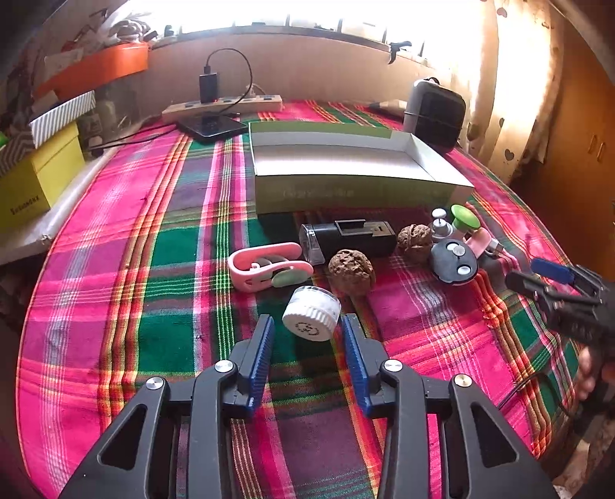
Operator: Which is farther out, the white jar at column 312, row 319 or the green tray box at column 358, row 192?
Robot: The green tray box
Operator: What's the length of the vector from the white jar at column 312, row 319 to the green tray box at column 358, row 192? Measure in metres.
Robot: 0.124m
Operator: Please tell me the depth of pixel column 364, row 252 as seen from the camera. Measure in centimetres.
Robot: 15.9cm
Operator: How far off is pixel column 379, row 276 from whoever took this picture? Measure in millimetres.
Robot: 159mm
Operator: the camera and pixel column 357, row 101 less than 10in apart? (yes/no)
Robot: No
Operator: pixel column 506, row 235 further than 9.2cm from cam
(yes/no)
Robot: Yes
